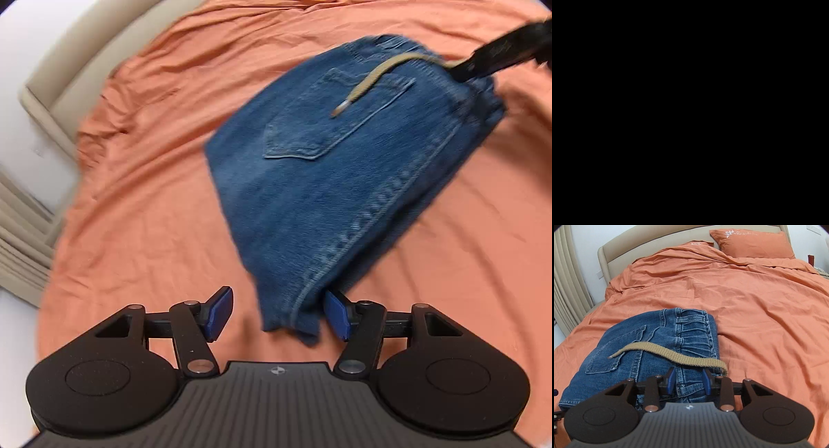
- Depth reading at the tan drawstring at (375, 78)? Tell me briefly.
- It's about 0.199 m away.
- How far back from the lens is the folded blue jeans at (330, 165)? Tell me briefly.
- The camera is 0.182 m from the folded blue jeans at (330, 165).
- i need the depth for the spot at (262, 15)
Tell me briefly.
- Maybe 0.591 m.
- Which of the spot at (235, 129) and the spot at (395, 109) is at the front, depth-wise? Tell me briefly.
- The spot at (395, 109) is closer to the camera.
